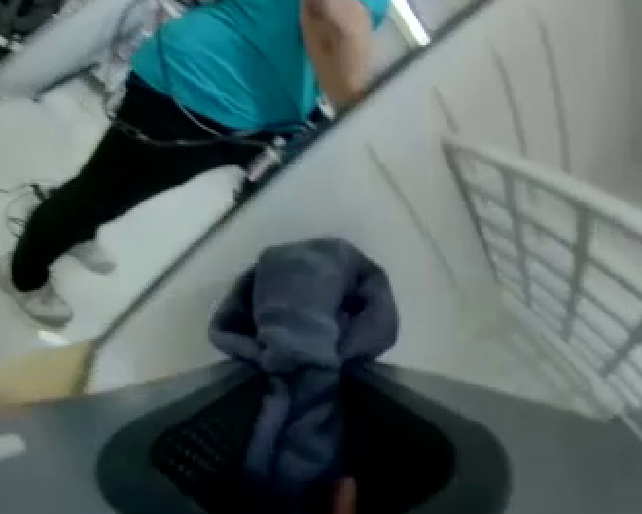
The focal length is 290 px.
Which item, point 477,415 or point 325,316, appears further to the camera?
point 325,316

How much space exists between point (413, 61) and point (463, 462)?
139mm

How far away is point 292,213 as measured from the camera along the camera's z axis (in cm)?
13.0

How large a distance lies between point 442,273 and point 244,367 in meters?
0.133

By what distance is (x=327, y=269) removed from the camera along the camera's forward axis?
10.4 centimetres

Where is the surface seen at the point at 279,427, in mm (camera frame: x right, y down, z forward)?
(-14, 62, 99)

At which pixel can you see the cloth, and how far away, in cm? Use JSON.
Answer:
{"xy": [306, 314], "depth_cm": 9.9}

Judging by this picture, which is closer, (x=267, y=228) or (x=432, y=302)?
(x=267, y=228)

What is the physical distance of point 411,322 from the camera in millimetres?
194

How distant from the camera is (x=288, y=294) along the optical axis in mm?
99

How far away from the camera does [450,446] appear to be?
62mm

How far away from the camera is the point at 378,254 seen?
0.508 feet

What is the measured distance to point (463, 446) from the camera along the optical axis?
5.9 cm

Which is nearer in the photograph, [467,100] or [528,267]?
[467,100]

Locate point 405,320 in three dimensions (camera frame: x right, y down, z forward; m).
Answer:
(0.056, 0.042, 0.191)

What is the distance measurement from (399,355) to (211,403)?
16.4 cm

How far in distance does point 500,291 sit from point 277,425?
195 mm

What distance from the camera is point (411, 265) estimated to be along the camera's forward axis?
0.167 m
